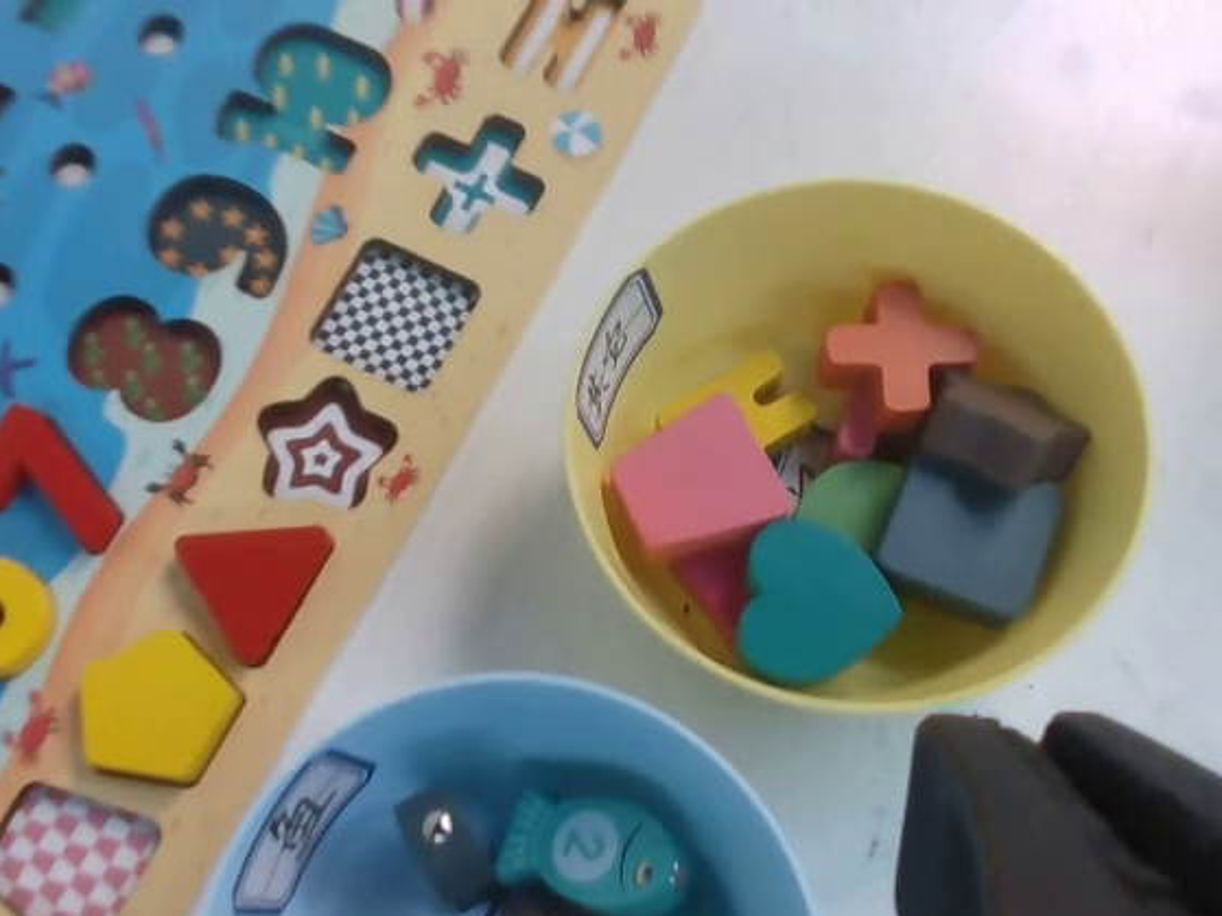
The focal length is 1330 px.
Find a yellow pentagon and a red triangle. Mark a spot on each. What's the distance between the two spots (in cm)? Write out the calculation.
Yellow pentagon: pixel (156, 707), depth ~ 29.9 cm
Red triangle: pixel (252, 589), depth ~ 31.0 cm
Difference across the image ~ 3.2 cm
Depth difference = 31.0 - 29.9 = 1.1 cm
Total distance = sqrt(difference across the image**2 + depth difference**2) = sqrt(3.2**2 + 1.1**2) = 3.4 cm
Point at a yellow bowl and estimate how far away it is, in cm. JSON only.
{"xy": [1081, 329], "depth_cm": 27.4}
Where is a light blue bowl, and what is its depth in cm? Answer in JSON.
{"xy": [370, 731], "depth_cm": 25.8}
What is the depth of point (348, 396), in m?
0.329
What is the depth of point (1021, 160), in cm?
34.1
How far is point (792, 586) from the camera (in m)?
0.285
